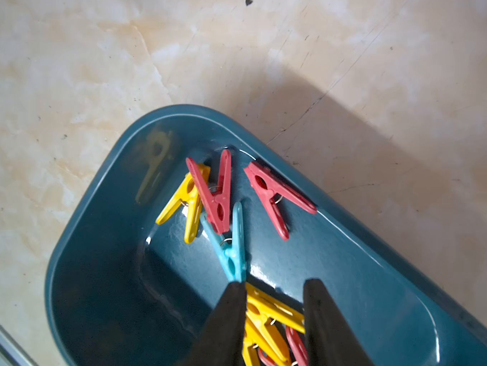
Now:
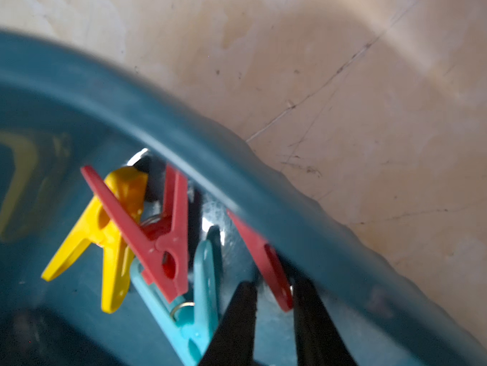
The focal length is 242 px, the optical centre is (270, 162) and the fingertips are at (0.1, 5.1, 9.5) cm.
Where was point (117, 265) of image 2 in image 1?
[193, 215]
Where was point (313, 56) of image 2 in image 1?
[293, 105]
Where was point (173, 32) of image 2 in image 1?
[226, 97]
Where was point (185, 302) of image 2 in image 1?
[226, 238]
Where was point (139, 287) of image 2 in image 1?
[203, 228]
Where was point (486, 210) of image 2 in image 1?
[397, 184]
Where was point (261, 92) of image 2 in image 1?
[267, 124]
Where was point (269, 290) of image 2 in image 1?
[274, 228]
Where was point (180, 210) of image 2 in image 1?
[227, 183]
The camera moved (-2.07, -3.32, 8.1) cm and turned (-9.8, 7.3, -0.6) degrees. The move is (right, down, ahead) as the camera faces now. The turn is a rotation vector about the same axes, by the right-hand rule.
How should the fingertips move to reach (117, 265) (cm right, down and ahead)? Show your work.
Match in image 1: (193, 215)
Lens distortion: small
Corrected for the turn = (193, 215) rotated by (9.8, -7.3, 0.6) degrees = (159, 173)
Shift in y = 173 - 265 = -92 px
Pixels from centre = 173 - 162 = 11 px
Depth = (focal length * move down - pixels from centre * move ahead) / shift = (242 * (-3.32) - 11 * 8.1) / (-92) = (-803.44 - 89.1) / (-92) = -892.54 / (-92) = 9.7 cm
Right of the camera ~ -6.2 cm
Down from the camera ~ 3.9 cm
From the fingertips = (right, down, depth) - fingertips = (-6.2, 3.9, 9.7) - (0.1, 5.1, 9.5) = (-6.3, -1.2, 0.2) cm
Between the fingers? no
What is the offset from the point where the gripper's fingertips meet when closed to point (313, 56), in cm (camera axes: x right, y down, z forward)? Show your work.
Match in image 1: (293, 105)
Lens distortion: small
Corrected for the turn = (293, 105) rotated by (9.8, -7.3, 0.6) degrees = (263, 59)
Shift in x = 263 - 313 = -50 px
Pixels from centre = 263 - 270 = -7 px
Depth = (focal length * move right - pixels from centre * move ahead) / shift = (242 * (-2.07) - (-7) * 8.1) / (-50) = (-500.94 - (-56.7)) / (-50) = -444.24 / (-50) = 8.9 cm
Right of the camera ~ 1.6 cm
Down from the camera ~ -3.6 cm
From the fingertips = (right, down, depth) - fingertips = (1.6, -3.6, 8.9) - (0.1, 5.1, 9.5) = (1.5, -8.7, -0.6) cm
Between the fingers? no
